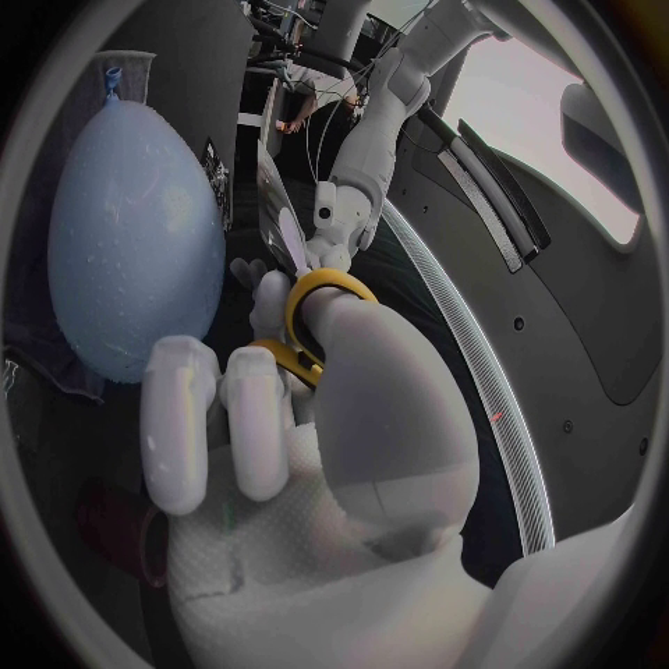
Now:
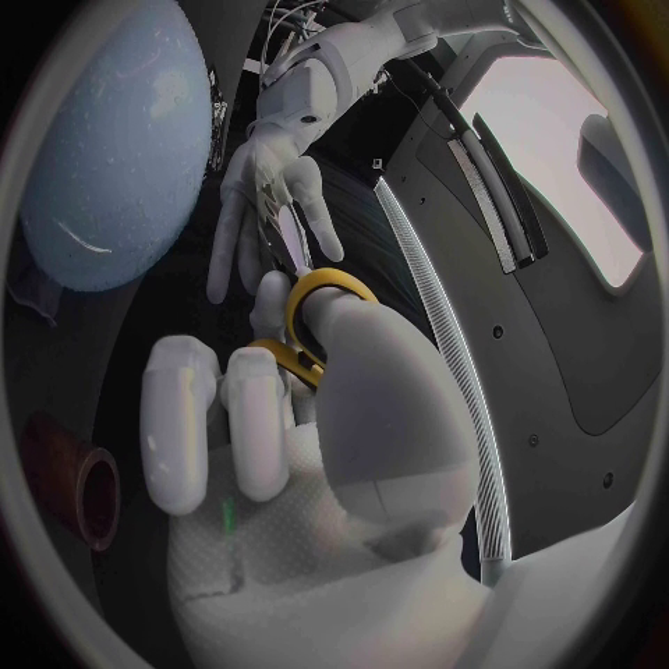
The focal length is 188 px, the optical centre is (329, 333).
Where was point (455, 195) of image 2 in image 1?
[455, 196]
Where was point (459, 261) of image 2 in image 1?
[469, 260]
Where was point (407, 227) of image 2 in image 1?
[415, 239]
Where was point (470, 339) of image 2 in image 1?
[491, 336]
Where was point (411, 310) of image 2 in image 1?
[428, 319]
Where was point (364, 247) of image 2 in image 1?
[375, 269]
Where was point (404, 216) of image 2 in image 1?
[410, 228]
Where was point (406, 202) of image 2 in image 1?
[409, 214]
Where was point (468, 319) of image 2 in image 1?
[487, 317]
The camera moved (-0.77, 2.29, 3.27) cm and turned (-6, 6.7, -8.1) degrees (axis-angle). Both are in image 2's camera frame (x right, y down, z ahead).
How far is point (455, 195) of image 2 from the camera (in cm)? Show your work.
In image 1: (455, 196)
Lens distortion: too large to triangulate
Depth ≈ 134.5 cm
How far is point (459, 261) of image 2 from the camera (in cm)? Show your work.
In image 1: (469, 260)
Lens distortion: too large to triangulate
Depth ≈ 131.7 cm
